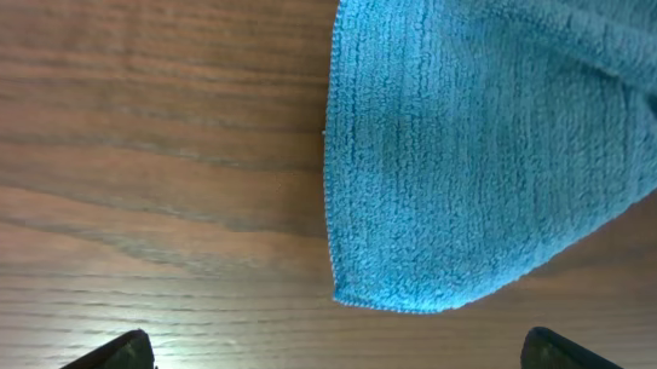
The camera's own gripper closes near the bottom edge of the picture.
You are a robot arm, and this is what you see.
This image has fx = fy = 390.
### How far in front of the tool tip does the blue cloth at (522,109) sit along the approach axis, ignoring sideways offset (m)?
0.101m

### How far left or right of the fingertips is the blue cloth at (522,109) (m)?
0.082m to the right

